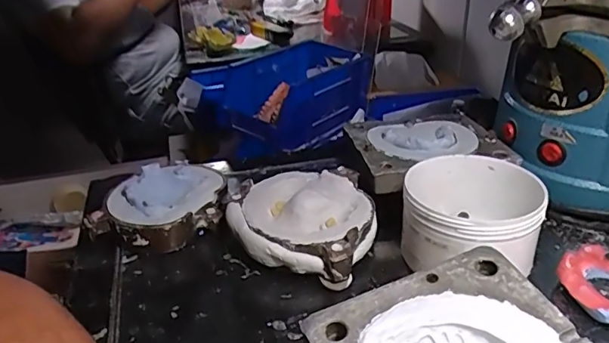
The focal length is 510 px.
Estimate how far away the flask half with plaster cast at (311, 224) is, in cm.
38.9
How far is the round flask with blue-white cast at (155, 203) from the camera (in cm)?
41.6
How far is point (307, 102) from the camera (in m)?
0.57
